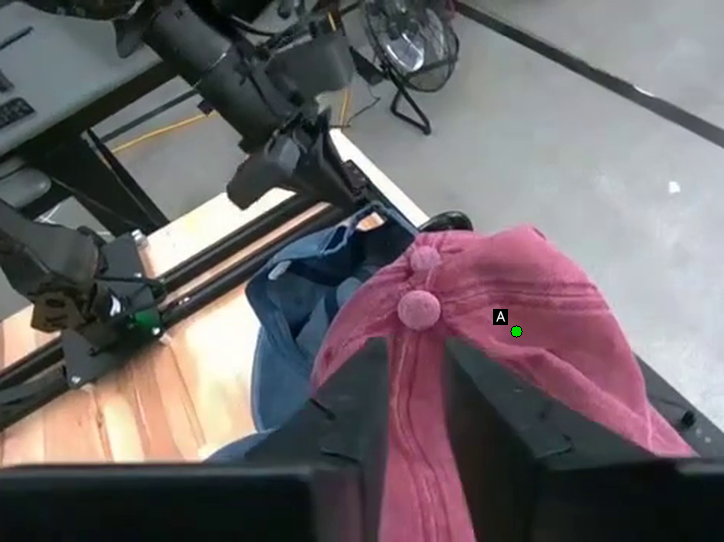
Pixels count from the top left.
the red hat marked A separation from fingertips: 115 millimetres
